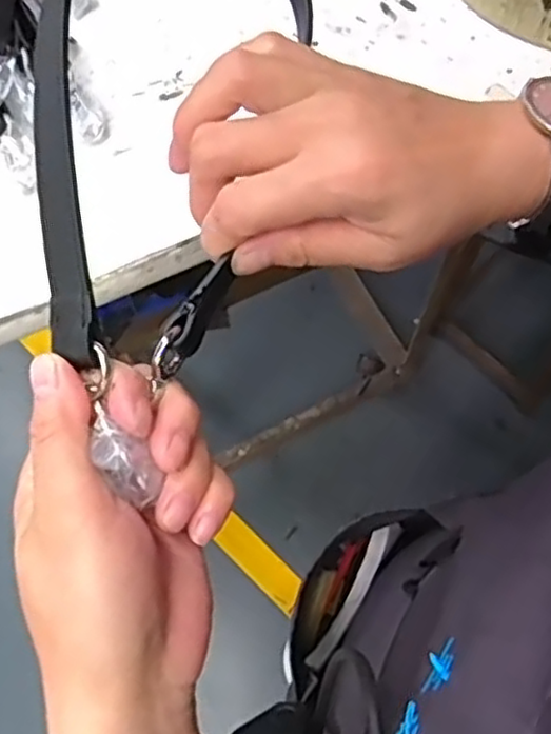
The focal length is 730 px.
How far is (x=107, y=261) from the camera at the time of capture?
18.48 inches

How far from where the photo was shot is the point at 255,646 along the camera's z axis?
1247 millimetres

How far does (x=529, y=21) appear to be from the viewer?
18.16 inches

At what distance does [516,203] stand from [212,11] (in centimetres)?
32.2

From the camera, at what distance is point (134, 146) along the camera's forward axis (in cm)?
44.9

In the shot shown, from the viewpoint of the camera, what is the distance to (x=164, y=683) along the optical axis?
247mm

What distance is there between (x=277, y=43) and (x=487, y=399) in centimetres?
124.6

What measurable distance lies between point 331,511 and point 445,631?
1.084 m

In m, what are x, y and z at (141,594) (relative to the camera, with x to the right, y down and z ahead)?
(-0.041, 0.070, 0.236)

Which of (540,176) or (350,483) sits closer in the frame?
(540,176)

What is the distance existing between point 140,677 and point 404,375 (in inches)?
44.46

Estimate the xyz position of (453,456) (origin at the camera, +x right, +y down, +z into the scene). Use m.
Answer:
(0.321, 0.156, 1.318)

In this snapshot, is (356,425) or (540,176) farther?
(356,425)

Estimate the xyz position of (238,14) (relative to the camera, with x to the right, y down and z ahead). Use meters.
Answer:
(-0.025, -0.242, 0.482)

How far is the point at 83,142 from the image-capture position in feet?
1.460

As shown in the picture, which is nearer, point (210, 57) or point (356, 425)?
point (210, 57)

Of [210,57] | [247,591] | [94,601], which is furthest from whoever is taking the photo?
[247,591]

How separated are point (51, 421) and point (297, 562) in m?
1.100

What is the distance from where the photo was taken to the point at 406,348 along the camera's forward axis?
4.306 feet

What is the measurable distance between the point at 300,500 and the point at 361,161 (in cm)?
110.7

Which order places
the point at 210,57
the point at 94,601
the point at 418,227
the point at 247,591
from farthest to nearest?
1. the point at 247,591
2. the point at 210,57
3. the point at 418,227
4. the point at 94,601

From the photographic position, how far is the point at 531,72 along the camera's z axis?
46.7 centimetres

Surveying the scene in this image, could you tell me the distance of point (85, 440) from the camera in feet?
0.797
